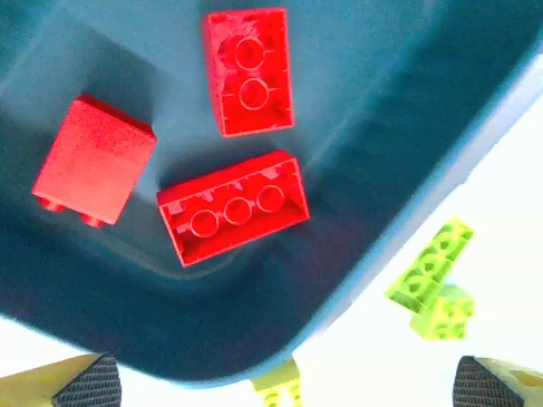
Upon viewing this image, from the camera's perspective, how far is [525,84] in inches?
7.47

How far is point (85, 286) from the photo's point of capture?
180 mm

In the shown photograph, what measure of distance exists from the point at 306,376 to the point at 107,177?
184mm

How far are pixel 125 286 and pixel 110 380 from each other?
116 millimetres

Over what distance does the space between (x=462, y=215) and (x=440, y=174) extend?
0.110m

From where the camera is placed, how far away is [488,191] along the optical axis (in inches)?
10.72

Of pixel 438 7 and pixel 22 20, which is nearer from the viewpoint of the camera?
pixel 22 20

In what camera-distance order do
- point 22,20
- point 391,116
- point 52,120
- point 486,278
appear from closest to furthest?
point 22,20
point 52,120
point 391,116
point 486,278

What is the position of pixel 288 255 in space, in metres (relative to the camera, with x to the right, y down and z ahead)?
(0.008, 0.026, 0.212)

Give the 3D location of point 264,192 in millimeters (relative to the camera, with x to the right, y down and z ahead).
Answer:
(-3, -5, 202)

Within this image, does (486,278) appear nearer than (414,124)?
No

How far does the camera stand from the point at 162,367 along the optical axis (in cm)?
16.8

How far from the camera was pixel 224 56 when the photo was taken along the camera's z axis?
0.577 ft

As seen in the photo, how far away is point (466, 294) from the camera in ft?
0.905

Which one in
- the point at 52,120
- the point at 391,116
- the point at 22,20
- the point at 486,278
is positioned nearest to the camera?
the point at 22,20

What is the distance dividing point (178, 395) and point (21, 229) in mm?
131

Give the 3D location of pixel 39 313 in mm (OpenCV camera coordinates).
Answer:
(-79, 38, 148)

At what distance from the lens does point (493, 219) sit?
281mm

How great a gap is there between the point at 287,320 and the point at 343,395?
13.9 centimetres

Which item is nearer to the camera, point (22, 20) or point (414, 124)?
point (22, 20)

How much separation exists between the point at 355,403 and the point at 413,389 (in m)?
0.049

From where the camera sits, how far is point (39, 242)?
0.597 ft

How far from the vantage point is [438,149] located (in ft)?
0.592
